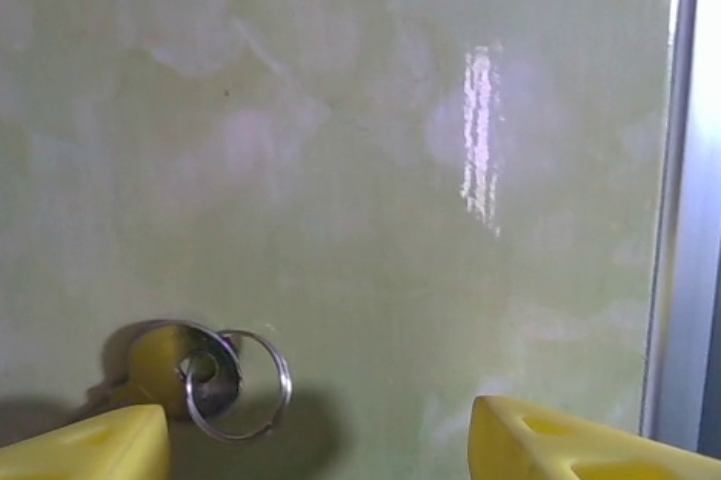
If the goal is to get the key seen at x=165, y=365 nearer the photo's vertical midline, should I tap its right or left side?
left

Would the key seen at x=165, y=365 sit on the left once the photo is rotated through 180 degrees?
no

